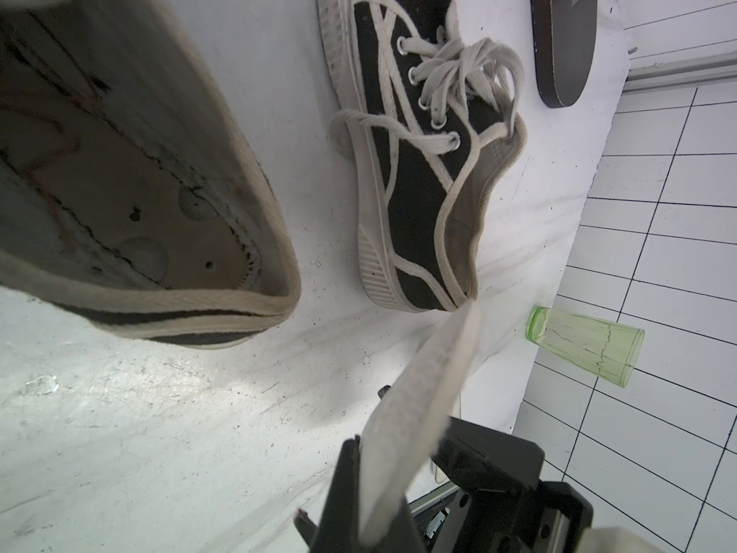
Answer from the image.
Compute the depth of point (266, 106) in camera coordinates.
approximately 16.9 centimetres
Depth check: which is nearer the camera, point (353, 165) or point (102, 307)?
point (102, 307)
How far is point (693, 397) from where the picture was taken?
approximately 50.1 centimetres
point (265, 455) further from lens than point (19, 439)
yes
Does point (26, 179) sit beyond the 16 centimetres mark from the camera?
no
